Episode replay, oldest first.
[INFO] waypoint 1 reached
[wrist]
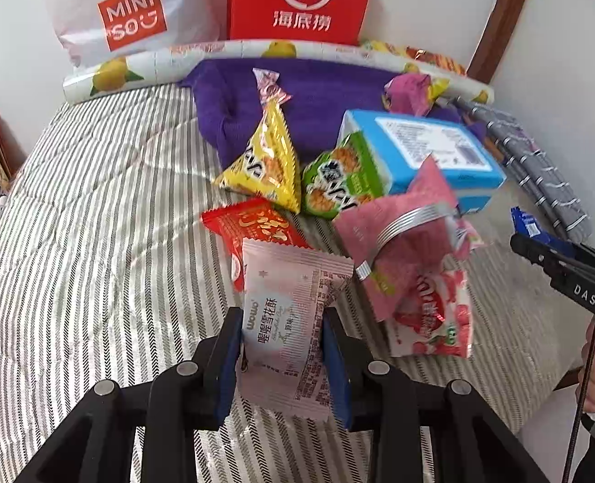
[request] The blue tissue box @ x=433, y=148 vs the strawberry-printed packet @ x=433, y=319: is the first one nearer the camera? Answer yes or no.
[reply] no
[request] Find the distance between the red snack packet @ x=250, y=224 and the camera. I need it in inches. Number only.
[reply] 7.0
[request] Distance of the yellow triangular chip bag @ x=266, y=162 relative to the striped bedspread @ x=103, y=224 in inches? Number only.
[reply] 5.5
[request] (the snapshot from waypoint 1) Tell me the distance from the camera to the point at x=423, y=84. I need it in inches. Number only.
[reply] 12.4
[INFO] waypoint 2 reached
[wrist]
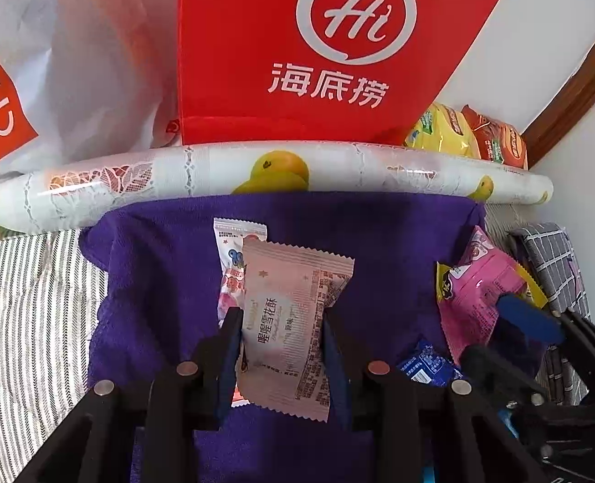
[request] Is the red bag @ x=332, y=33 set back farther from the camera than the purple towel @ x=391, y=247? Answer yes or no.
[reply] no
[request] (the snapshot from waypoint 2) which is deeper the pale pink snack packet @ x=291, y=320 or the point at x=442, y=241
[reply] point at x=442, y=241
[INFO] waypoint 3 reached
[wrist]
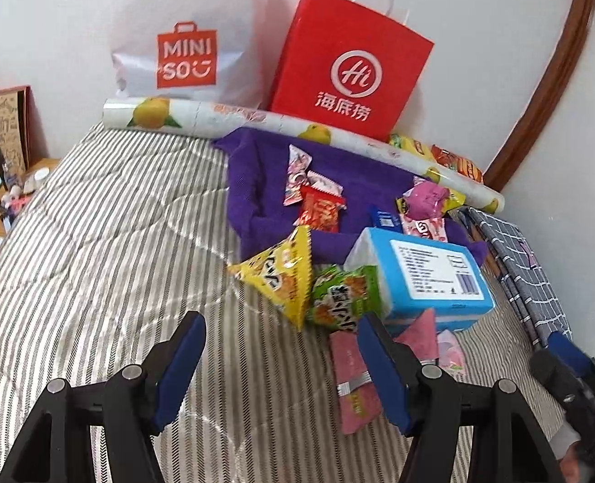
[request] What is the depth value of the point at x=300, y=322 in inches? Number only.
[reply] 7.6
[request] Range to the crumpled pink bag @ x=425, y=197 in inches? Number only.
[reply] 14.7
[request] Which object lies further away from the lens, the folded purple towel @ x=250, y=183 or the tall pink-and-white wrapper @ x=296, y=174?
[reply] tall pink-and-white wrapper
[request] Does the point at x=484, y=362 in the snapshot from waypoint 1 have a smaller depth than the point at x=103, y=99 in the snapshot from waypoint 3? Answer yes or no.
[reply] yes
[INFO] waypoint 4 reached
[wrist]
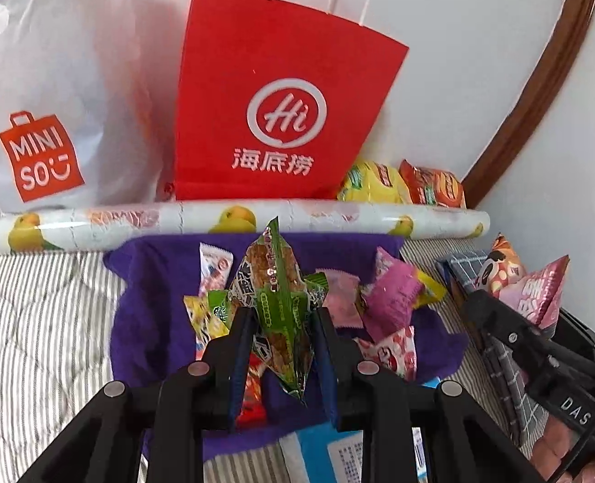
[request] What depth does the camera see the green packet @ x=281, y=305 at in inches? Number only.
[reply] 4.5
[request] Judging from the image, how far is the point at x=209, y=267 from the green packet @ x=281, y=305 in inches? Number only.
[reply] 7.3
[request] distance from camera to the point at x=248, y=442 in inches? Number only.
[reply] 6.8
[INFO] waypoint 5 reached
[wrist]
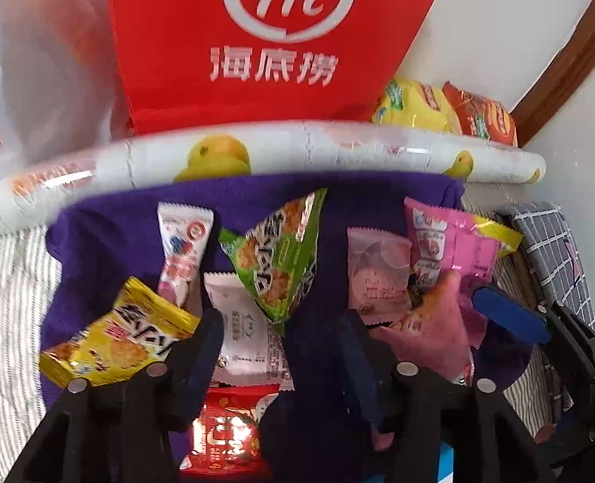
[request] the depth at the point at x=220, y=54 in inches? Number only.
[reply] 6.2
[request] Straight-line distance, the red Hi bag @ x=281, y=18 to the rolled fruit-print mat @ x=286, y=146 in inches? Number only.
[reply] 3.6
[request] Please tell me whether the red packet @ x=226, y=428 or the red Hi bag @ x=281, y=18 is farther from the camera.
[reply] red Hi bag
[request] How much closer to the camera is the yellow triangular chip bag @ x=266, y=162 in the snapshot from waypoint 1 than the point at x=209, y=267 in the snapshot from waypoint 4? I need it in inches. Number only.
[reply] 4.2
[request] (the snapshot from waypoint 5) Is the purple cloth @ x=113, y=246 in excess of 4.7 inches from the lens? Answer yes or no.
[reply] yes
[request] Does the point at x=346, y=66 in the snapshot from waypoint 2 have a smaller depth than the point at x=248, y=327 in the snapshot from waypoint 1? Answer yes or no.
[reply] no
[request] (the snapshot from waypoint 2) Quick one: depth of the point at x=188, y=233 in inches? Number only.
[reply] 7.1
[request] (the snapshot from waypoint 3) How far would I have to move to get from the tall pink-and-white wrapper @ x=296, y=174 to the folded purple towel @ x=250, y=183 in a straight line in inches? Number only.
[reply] 3.3
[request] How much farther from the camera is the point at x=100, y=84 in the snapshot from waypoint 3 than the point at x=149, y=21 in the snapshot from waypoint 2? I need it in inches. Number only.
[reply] 10.3
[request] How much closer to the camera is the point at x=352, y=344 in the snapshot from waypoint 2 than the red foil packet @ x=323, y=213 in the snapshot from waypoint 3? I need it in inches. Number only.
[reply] 8.1
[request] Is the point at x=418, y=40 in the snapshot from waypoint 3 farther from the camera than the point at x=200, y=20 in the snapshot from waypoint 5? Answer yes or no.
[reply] yes
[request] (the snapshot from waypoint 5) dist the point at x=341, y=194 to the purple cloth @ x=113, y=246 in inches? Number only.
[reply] 7.0
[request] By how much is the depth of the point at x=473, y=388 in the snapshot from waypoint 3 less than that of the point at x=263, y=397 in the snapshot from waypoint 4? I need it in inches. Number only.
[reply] 6.1
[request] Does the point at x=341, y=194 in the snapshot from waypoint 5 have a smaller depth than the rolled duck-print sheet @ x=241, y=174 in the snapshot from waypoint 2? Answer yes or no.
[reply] no
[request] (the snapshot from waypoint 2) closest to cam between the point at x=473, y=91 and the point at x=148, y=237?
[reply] point at x=148, y=237
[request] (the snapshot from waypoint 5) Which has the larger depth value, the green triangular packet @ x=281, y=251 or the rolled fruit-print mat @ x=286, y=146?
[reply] rolled fruit-print mat
